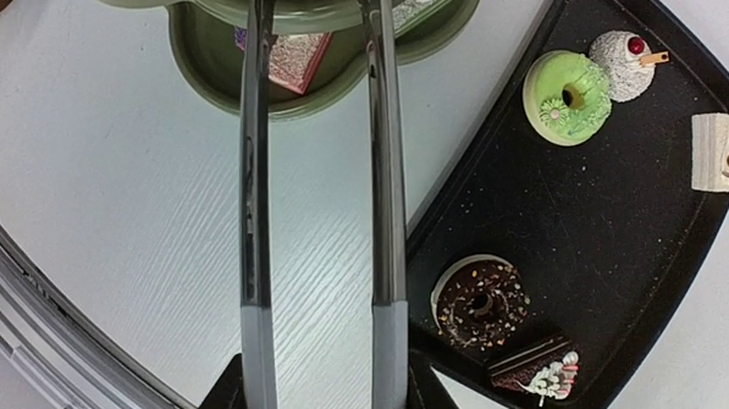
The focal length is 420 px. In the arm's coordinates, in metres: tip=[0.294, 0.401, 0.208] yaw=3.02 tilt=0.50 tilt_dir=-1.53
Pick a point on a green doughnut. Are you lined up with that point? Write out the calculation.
Green doughnut: at (565, 86)
Going straight down, the gripper lands at: (354, 238)
Error right in the picture: about 0.158 m
Error up in the picture: about 0.107 m
Picture right, in the arm's axes = (cos(yaw), sin(yaw)) = (cos(3.02), sin(3.02)) = (-0.993, 0.121)
Picture up, in the arm's axes = (-sin(yaw), cos(yaw)) = (-0.121, -0.993)
Move = error right * picture right + error up * picture up = 0.158 * (-0.993, 0.121) + 0.107 * (-0.121, -0.993) = (-0.170, -0.087) m
Goal = tip + move = (0.294, 0.401) + (-0.170, -0.087) = (0.124, 0.314) m
Distance to move = sqrt((-0.170)^2 + (-0.087)^2) = 0.191 m
Lined up (within 0.02 m)? 0.191 >= 0.02, so no
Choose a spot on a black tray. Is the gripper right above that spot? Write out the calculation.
Black tray: at (601, 222)
Going straight down, the gripper lands at: (354, 238)
Error right in the picture: about 0.200 m
Error up in the picture: about 0.003 m
Picture right, in the arm's axes = (cos(yaw), sin(yaw)) = (cos(3.02), sin(3.02)) = (-0.993, 0.121)
Picture up, in the arm's axes = (-sin(yaw), cos(yaw)) = (-0.121, -0.993)
Move = error right * picture right + error up * picture up = 0.200 * (-0.993, 0.121) + 0.003 * (-0.121, -0.993) = (-0.199, 0.021) m
Goal = tip + move = (0.294, 0.401) + (-0.199, 0.021) = (0.095, 0.422) m
Distance to move = sqrt((-0.199)^2 + 0.021^2) = 0.200 m
Lined up (within 0.02 m)? 0.200 >= 0.02, so no
